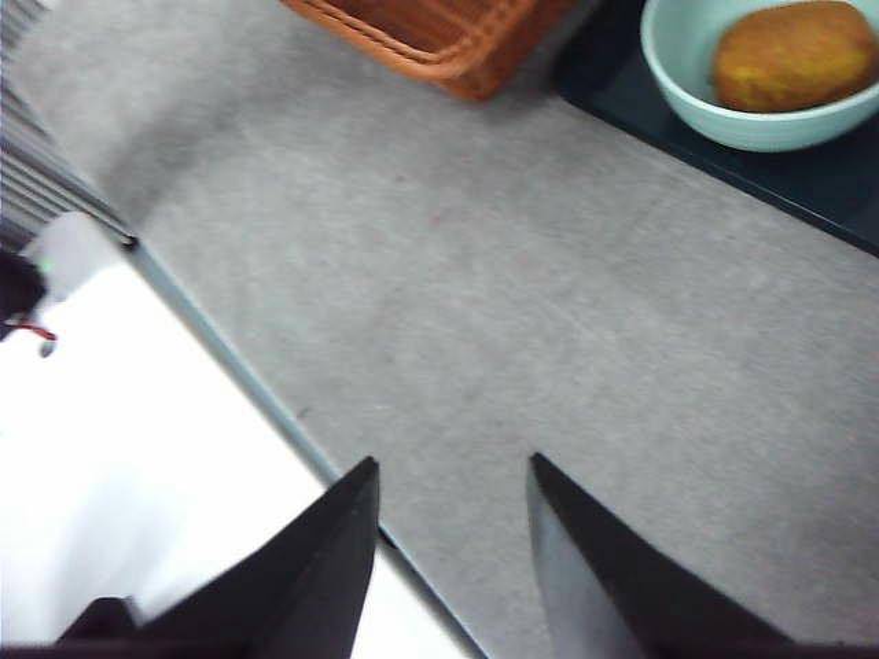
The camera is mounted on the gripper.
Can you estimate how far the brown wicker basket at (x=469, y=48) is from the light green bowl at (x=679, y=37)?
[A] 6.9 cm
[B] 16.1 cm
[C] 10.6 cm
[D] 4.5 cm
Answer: [C]
